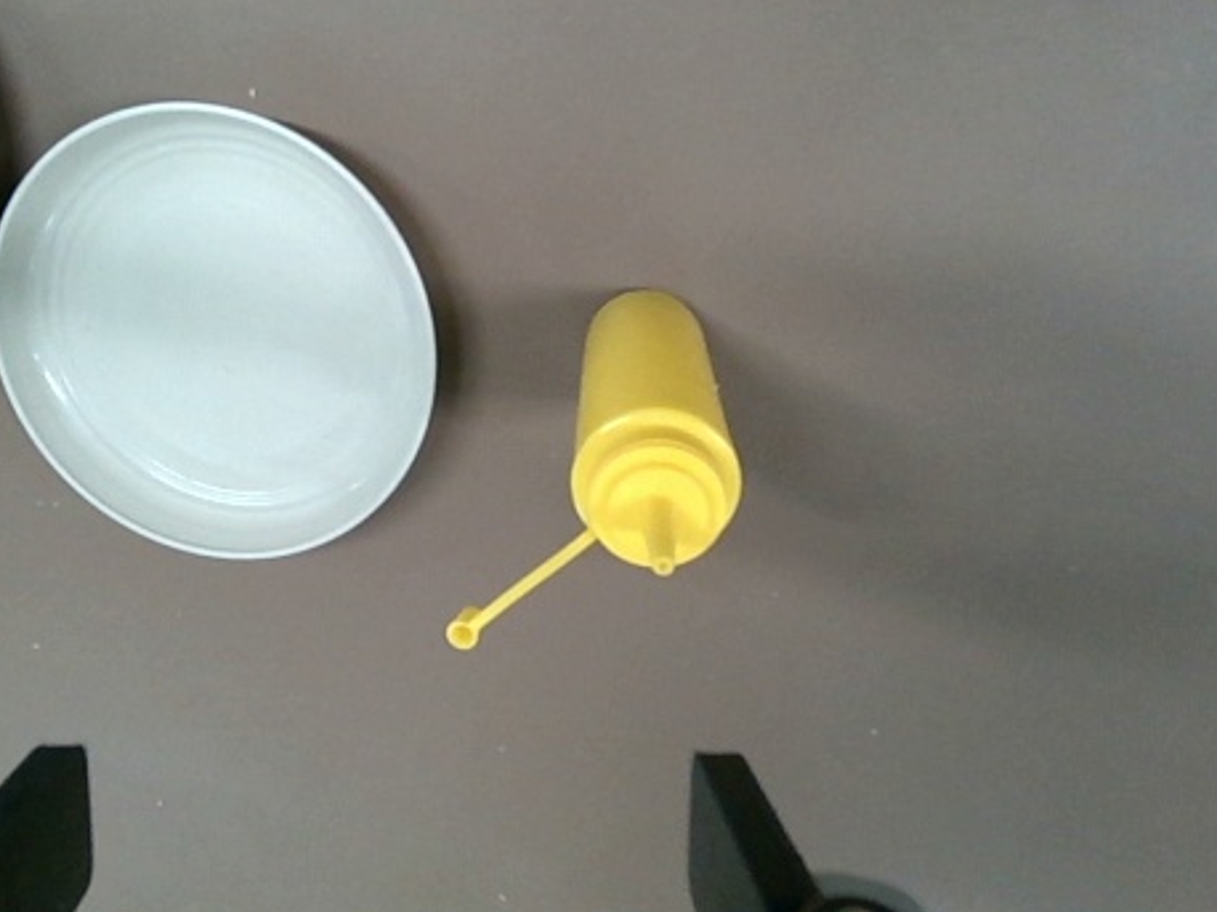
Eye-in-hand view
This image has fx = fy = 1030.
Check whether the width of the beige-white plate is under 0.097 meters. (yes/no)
no
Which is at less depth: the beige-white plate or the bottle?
bottle
